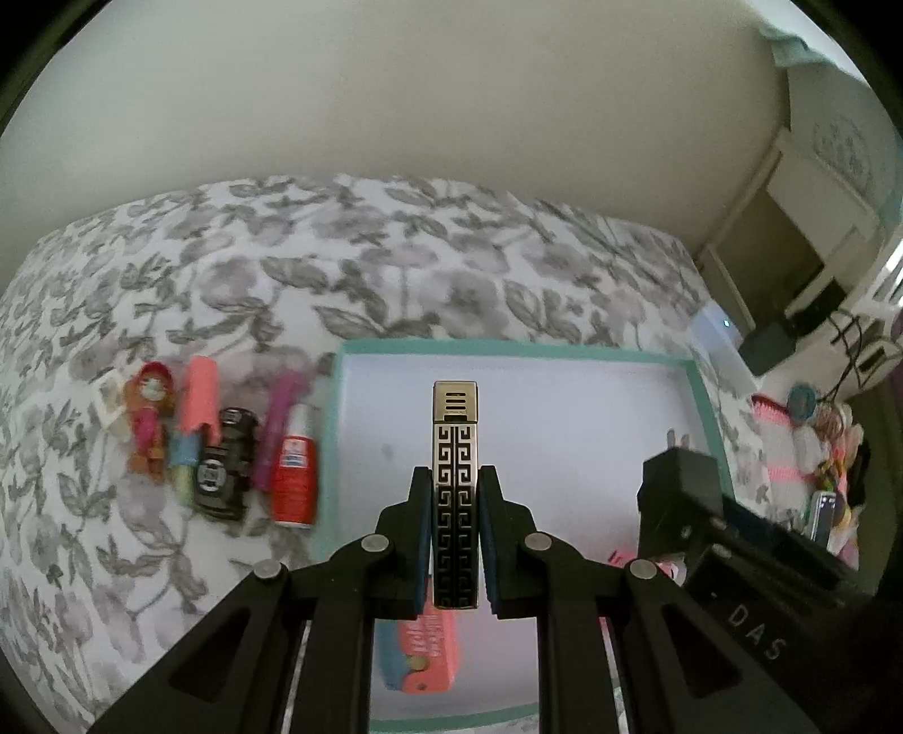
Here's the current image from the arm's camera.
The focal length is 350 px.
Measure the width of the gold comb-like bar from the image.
1.4 cm
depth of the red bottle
17.2 cm
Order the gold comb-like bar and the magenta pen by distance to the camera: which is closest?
the gold comb-like bar
